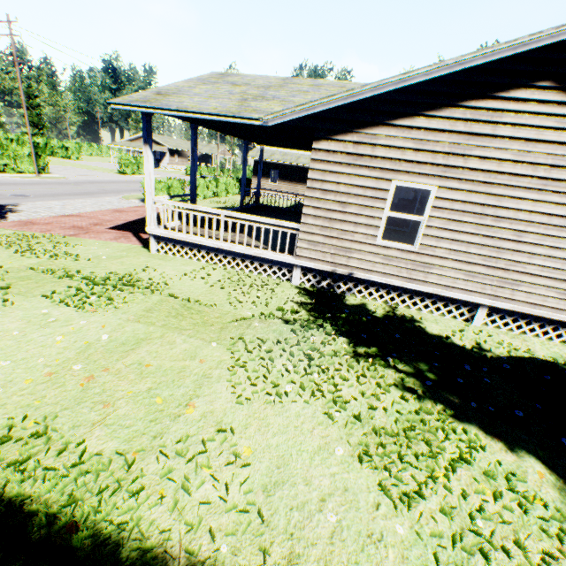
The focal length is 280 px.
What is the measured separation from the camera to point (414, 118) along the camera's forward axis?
6.39 m

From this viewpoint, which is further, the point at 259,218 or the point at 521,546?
the point at 259,218

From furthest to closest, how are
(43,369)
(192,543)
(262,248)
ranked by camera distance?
(262,248) > (43,369) > (192,543)

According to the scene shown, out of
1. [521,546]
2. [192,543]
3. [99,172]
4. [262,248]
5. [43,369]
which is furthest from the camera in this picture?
[99,172]

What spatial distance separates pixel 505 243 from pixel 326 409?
6.31 m

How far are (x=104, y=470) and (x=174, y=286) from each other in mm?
5305

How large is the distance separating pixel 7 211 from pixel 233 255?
45.6 feet

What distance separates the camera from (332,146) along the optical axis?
701 cm

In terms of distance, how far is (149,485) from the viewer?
2.42 meters

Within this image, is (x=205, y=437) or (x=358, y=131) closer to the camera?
(x=205, y=437)

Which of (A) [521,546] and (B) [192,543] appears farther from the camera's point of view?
(A) [521,546]

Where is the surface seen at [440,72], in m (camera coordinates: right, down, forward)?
(3.12, -4.17, 5.59)

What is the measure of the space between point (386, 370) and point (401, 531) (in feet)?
7.13

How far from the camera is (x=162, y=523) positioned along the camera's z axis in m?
2.18

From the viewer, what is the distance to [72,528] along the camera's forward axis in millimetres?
2086

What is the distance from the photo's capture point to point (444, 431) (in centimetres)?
327

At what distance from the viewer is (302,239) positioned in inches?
315

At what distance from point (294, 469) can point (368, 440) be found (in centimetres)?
85

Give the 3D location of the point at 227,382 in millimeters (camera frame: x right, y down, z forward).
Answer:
(-709, 1276, 3629)

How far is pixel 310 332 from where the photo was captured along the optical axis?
4.95m

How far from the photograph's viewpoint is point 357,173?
707 cm

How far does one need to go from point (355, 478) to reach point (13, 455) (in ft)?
10.3

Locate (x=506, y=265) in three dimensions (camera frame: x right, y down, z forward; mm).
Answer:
(5431, -419, 6883)
